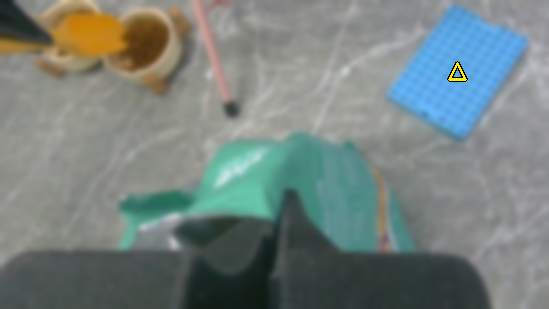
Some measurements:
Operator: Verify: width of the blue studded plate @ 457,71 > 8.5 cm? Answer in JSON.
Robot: {"result": true}
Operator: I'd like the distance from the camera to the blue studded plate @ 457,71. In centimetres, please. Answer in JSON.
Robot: {"result_cm": 50.3}
